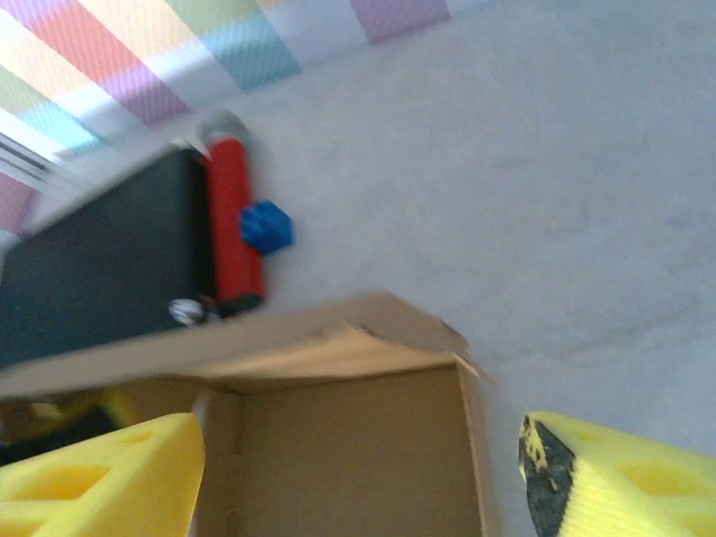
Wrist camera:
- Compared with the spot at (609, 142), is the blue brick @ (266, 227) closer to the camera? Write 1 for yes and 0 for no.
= 0
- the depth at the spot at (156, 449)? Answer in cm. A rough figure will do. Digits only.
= 7
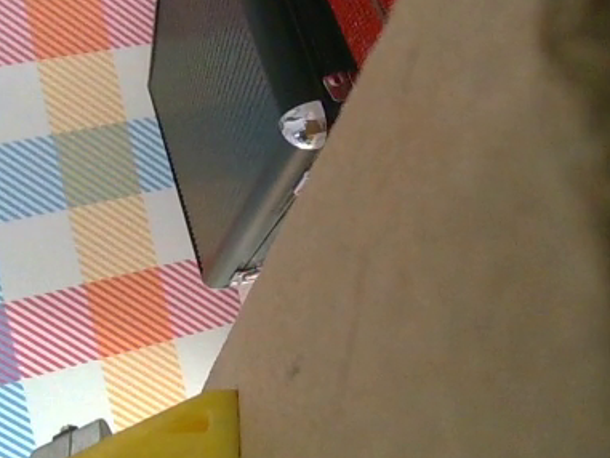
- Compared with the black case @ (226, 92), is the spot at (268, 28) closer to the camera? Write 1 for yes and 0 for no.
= 1
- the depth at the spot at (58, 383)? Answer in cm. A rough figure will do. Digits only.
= 68
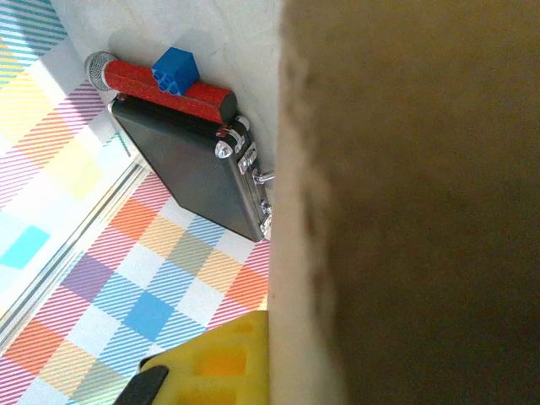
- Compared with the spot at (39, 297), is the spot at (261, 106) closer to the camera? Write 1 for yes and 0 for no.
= 1
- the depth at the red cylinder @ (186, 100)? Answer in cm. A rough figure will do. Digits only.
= 39
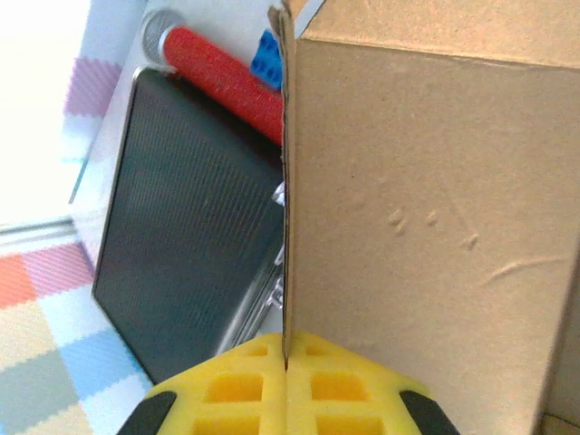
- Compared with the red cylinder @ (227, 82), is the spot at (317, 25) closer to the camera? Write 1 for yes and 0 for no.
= 1
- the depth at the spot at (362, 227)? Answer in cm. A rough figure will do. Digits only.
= 12
